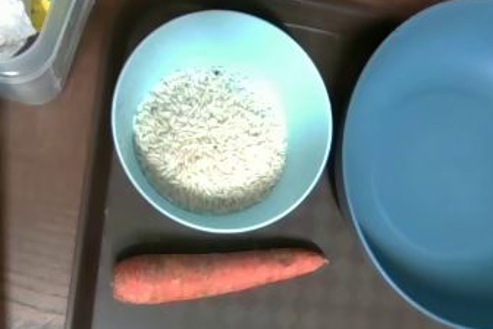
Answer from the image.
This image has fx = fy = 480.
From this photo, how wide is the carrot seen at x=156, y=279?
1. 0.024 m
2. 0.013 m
1.
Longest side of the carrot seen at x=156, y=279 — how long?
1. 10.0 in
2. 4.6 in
2.
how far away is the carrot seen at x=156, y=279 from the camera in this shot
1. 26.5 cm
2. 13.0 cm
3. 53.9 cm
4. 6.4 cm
1.
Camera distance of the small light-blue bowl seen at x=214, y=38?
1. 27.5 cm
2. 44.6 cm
1.
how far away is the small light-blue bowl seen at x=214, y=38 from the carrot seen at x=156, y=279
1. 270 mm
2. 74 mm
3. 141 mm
3.
